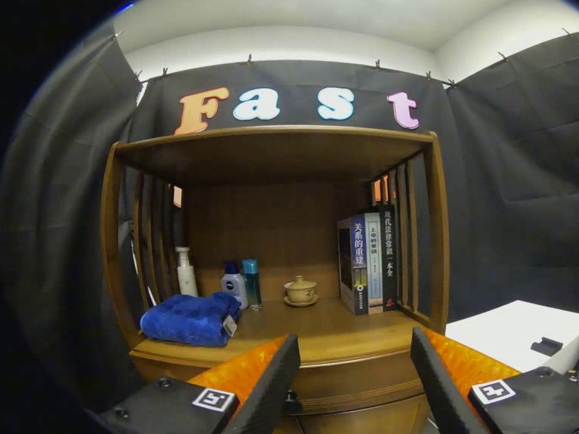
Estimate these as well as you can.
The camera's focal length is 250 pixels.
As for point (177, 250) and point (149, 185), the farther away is point (177, 250).
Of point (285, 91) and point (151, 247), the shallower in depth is point (151, 247).
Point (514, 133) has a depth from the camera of 811 mm.
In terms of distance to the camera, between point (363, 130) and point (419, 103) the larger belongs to point (419, 103).
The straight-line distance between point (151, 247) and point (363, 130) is 486 mm.
